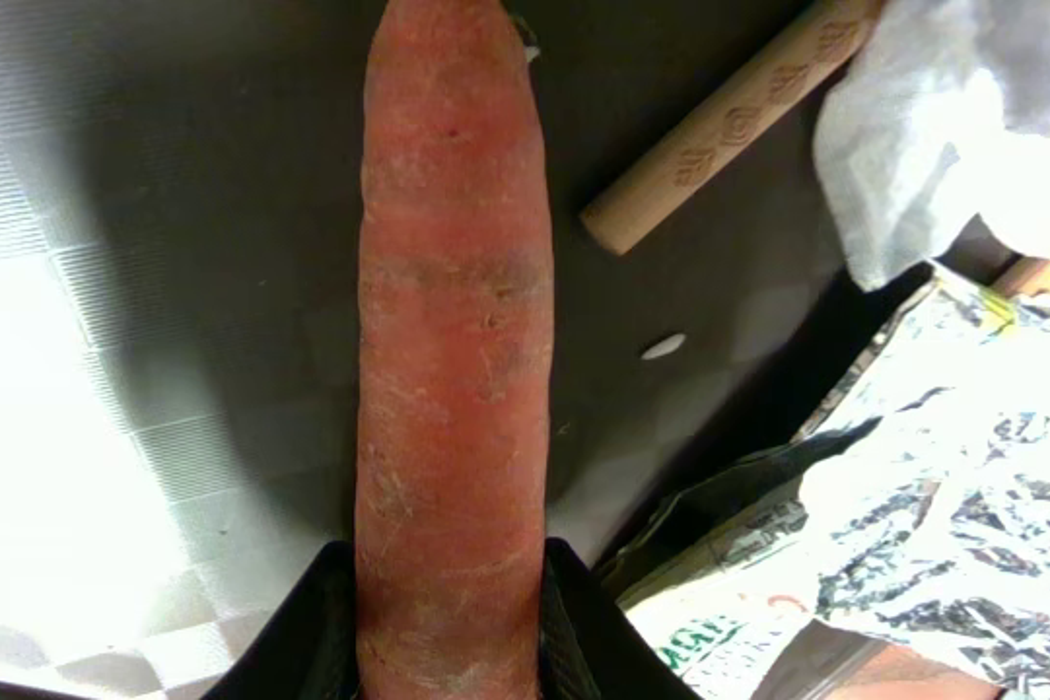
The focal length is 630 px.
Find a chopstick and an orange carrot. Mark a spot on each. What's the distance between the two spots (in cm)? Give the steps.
Chopstick: pixel (728, 127), depth ≈ 7.7 cm
Orange carrot: pixel (450, 292), depth ≈ 7.0 cm
Difference in the image plane ≈ 4.0 cm
Depth difference = 7.7 - 7.0 = 0.7 cm
Distance = √(difference in the image plane² + depth difference²) = √(4.0² + 0.7²) = 4.1 cm
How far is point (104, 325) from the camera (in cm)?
7.5
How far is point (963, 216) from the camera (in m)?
0.086
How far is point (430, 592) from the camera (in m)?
0.075
